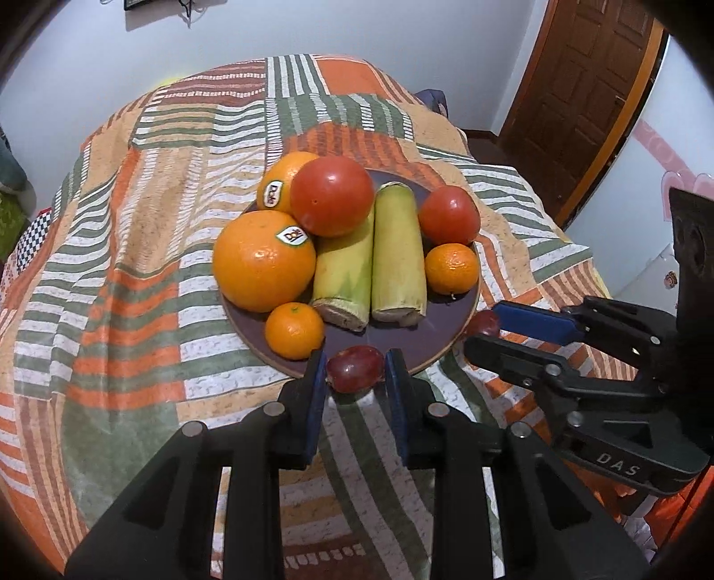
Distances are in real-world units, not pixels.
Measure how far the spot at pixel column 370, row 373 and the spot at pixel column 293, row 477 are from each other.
7.4 cm

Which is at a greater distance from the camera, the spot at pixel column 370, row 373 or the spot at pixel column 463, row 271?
The spot at pixel column 463, row 271

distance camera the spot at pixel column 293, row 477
12.0 cm

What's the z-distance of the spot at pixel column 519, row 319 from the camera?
13.9 cm

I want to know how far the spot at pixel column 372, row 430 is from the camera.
14.0 cm

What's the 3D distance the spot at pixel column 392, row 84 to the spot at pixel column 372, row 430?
58.5 cm

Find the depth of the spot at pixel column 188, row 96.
28.7 cm

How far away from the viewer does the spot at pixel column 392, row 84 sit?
44.6 cm

